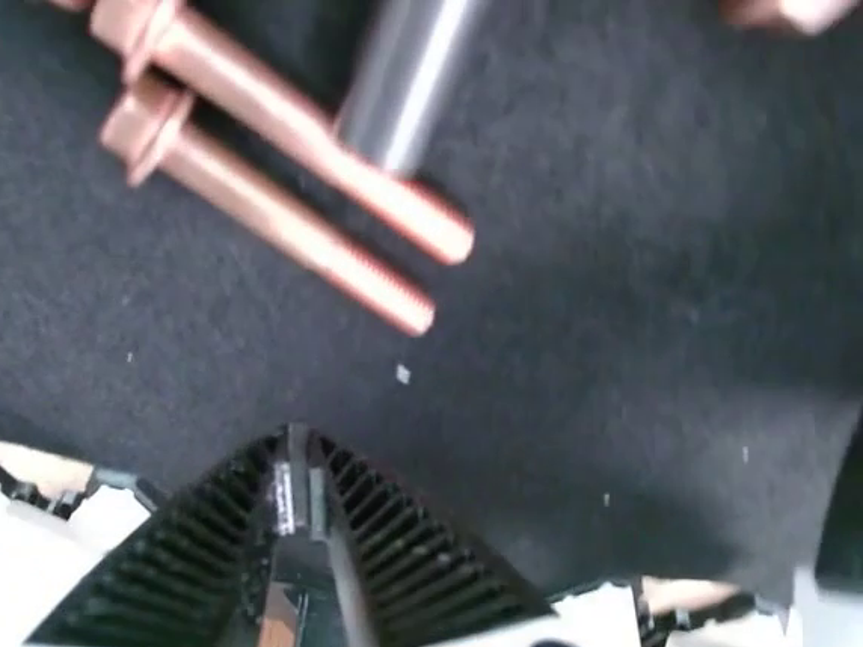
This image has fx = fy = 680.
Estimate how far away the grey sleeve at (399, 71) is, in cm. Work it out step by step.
Actual size ≈ 1.5 cm
Edges: (362, 56), (447, 91)
Apparent size = √((447 - 362)² + (91 - 56)²) = 92 px
Depth = focal length · actual size / apparent size = 680 · 1.5 / 92 = 11.1 cm
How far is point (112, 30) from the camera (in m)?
0.111
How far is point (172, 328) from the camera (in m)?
0.170
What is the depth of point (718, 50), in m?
0.107
